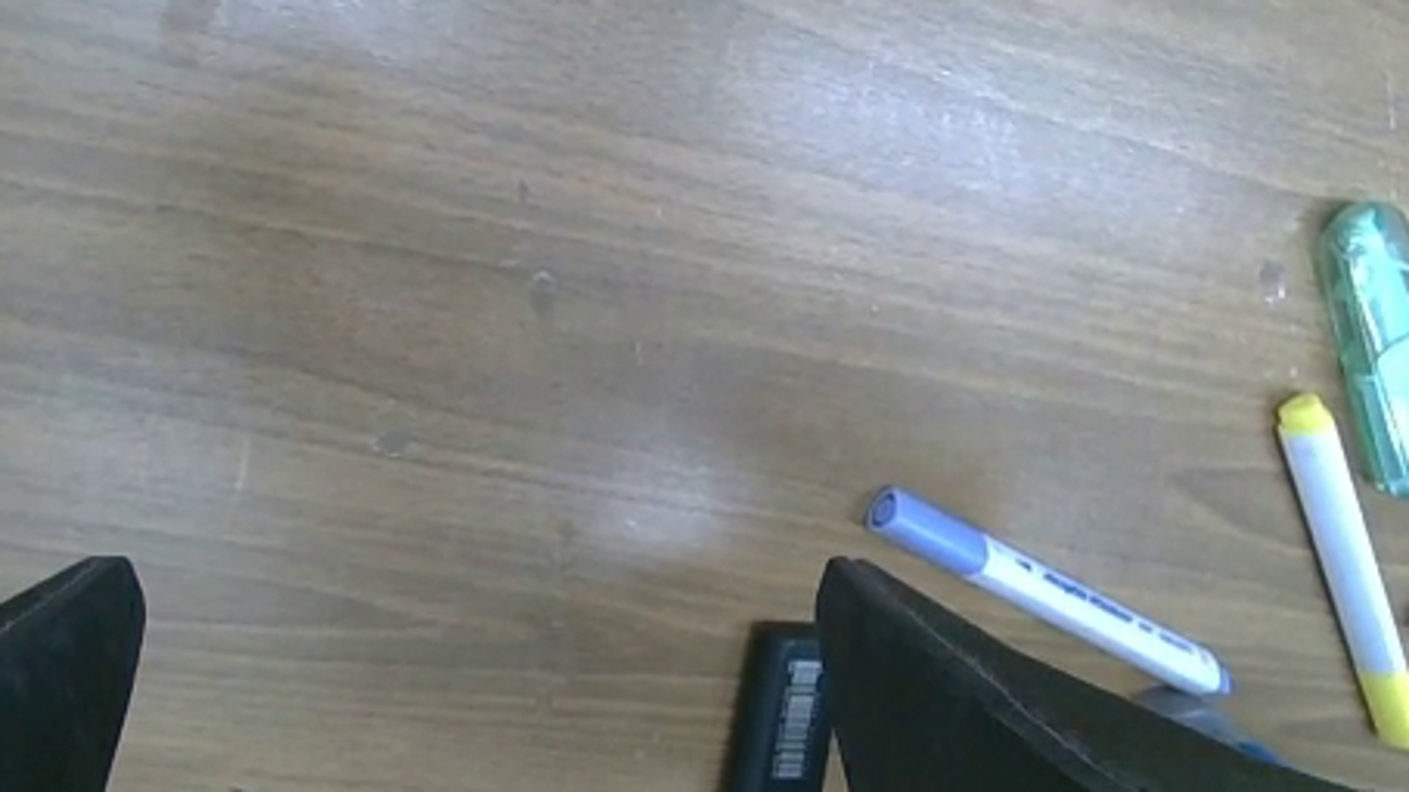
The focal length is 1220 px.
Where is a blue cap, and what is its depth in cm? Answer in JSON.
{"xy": [901, 517], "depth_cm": 30.3}
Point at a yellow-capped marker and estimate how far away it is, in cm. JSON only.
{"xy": [1308, 433], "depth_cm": 32.1}
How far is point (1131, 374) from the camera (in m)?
0.315
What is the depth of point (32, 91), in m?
0.248
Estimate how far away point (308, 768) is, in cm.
30.3
